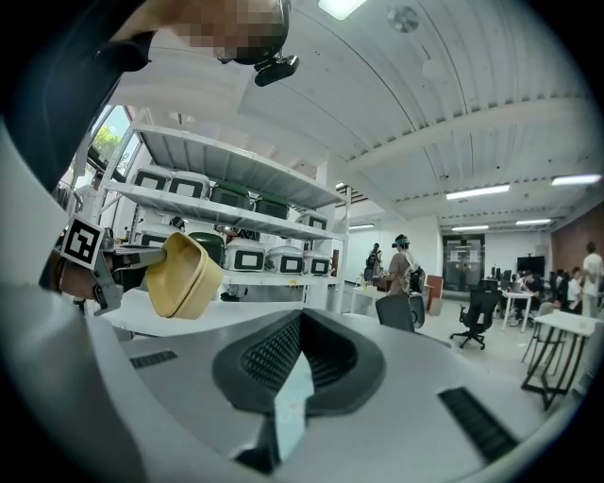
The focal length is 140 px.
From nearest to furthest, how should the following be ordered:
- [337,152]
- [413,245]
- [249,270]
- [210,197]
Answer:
[210,197], [249,270], [337,152], [413,245]

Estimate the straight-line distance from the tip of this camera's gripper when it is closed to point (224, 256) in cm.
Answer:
104.9

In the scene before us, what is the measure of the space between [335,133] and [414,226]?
3.82m

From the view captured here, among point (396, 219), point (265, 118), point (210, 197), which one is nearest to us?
point (210, 197)

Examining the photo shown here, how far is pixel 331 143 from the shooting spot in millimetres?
1895

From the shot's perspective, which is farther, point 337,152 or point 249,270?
point 337,152

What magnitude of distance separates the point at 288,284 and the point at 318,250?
0.82m

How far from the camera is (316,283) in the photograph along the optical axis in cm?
116.9

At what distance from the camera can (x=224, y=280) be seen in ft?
2.54

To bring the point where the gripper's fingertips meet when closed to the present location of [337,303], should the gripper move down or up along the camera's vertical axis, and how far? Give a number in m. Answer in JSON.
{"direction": "down", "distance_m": 0.585}

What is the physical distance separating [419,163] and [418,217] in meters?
2.57

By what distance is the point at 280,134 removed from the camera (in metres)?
1.59

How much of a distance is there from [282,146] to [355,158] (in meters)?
1.20

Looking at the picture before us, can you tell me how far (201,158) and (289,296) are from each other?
120.76 inches

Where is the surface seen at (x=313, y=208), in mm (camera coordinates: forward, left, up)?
(1877, -174, 408)

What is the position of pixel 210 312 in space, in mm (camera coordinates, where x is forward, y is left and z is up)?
(977, 735, -601)

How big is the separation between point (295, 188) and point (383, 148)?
148.2cm

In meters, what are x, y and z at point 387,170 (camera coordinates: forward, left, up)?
(2.222, -1.584, 1.266)

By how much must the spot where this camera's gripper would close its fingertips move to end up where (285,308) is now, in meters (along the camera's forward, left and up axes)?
(1.343, 0.159, -0.692)

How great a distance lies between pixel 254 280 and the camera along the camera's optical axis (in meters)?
0.88

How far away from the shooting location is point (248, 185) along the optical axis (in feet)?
4.55

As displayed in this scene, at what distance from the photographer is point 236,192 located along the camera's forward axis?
98.5 centimetres

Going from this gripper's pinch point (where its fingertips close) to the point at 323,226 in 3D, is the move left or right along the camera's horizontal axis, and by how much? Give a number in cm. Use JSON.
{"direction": "right", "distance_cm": 24.7}

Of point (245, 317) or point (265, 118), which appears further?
point (265, 118)

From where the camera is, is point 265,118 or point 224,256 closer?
point 224,256

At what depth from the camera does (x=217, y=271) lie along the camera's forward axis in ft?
0.62

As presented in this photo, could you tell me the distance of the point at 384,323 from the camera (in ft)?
2.49
